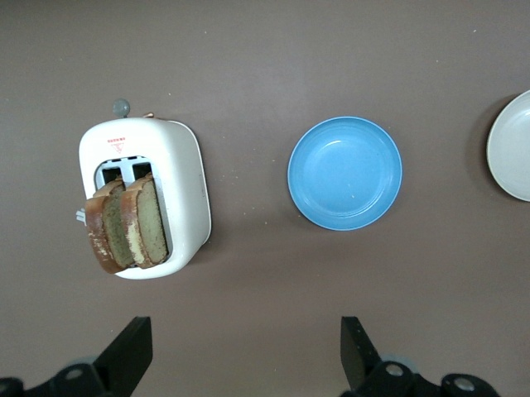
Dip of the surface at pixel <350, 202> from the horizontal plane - 1 degree
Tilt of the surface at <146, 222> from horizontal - 87 degrees
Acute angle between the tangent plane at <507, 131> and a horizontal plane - 3 degrees
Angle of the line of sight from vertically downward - 9 degrees
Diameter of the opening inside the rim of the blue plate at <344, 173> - 0.19 metres
